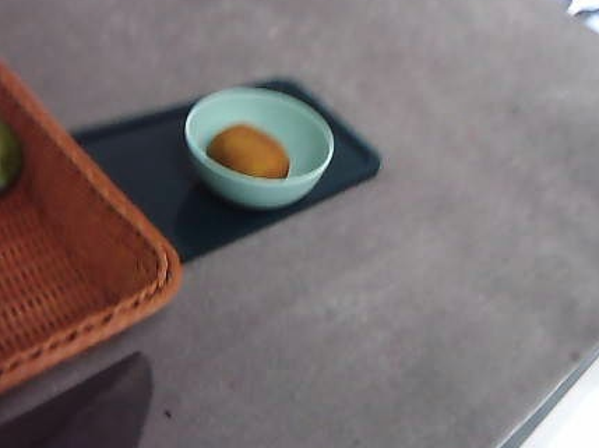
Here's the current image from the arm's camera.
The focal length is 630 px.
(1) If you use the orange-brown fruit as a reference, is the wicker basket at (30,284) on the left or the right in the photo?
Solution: left
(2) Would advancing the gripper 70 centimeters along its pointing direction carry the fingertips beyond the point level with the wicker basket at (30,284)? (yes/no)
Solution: yes
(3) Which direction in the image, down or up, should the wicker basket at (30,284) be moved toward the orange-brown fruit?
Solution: up
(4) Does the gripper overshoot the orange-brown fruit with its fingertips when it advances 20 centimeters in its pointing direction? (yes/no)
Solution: no
